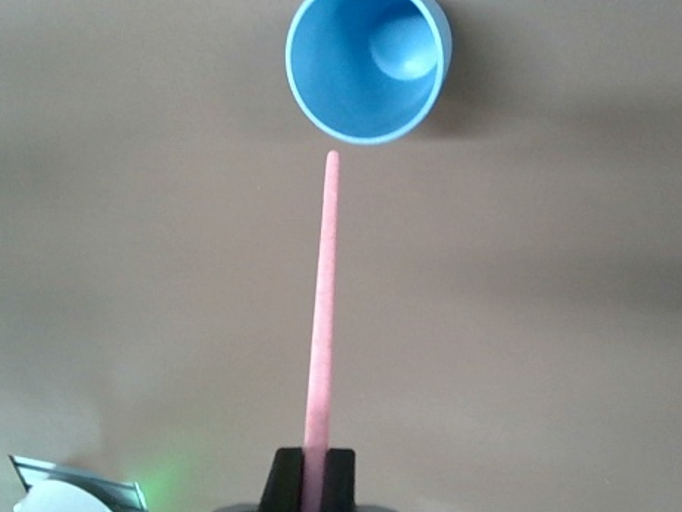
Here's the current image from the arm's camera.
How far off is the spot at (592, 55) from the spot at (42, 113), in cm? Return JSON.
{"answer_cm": 42.2}
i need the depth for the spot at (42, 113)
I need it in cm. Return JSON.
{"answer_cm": 48.2}
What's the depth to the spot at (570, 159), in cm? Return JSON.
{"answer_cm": 36.8}
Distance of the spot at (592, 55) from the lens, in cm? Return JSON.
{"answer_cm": 33.9}
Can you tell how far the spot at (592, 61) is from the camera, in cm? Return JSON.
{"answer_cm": 34.0}
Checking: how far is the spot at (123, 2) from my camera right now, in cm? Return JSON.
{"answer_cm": 41.7}
